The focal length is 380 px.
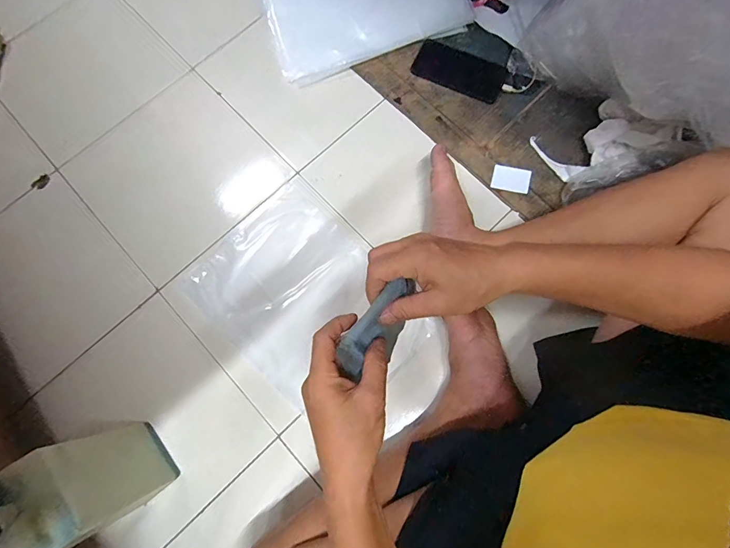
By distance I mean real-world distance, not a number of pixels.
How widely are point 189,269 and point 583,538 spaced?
600 mm

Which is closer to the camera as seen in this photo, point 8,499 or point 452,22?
point 8,499

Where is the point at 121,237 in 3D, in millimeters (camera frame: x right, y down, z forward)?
(-421, -63, 653)

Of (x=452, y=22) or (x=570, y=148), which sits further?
(x=452, y=22)

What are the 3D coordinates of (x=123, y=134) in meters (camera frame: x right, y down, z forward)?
(-0.452, -0.262, 0.708)

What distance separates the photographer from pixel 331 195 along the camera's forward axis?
2.105 feet

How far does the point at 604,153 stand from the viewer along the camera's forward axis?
0.60 meters

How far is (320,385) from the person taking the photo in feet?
1.02

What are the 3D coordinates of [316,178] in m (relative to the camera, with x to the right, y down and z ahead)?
(-0.084, -0.164, 0.650)

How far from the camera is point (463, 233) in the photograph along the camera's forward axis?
52.7 cm

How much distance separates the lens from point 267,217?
632 millimetres

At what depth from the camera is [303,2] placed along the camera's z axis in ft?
2.36

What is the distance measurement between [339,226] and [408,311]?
32.1 centimetres

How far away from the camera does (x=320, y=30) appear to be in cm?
71.8

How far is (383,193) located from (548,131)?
0.974 feet

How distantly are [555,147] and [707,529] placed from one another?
1.851ft

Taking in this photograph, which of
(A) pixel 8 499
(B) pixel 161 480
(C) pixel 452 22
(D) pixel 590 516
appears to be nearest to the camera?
(D) pixel 590 516

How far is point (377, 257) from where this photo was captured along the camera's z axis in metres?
0.33

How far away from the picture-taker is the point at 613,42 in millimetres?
504

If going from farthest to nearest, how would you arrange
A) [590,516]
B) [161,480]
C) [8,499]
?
[161,480]
[8,499]
[590,516]

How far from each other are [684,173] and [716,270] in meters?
0.19

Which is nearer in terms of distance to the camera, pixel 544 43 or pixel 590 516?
pixel 590 516

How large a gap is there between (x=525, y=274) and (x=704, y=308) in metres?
0.14
